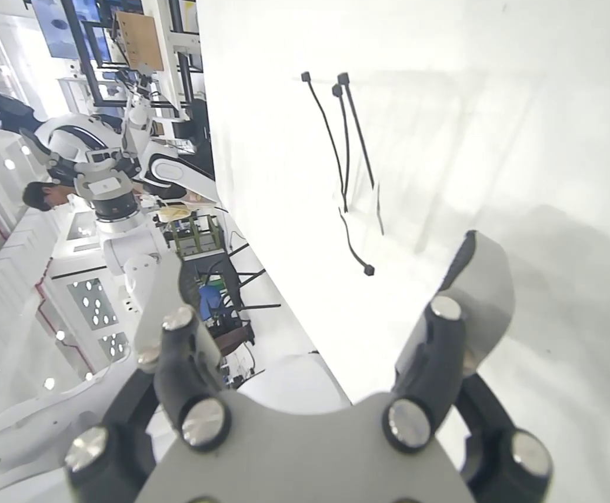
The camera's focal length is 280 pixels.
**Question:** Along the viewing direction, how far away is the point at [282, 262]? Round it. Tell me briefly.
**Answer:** Estimated at 15 inches.

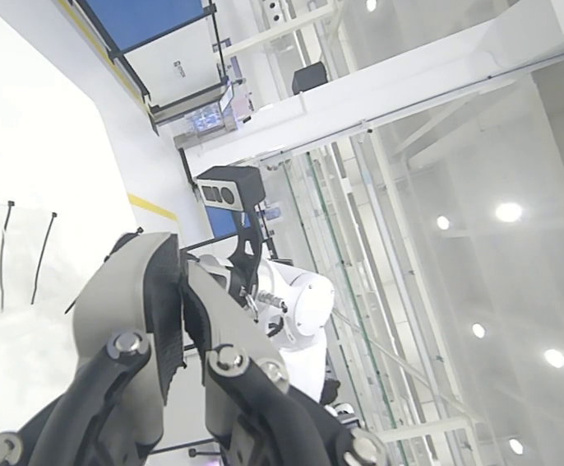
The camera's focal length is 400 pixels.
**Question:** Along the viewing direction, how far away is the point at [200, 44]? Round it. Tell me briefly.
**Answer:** Estimated at 122 inches.

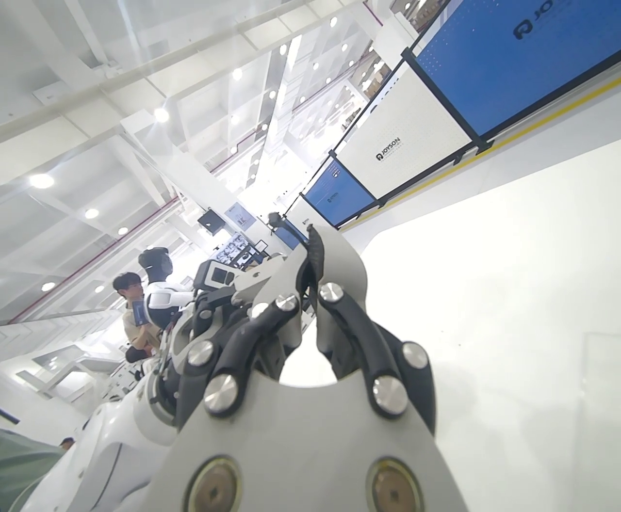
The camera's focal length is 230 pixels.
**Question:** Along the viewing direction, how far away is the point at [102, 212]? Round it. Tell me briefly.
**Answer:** Estimated at 218 inches.

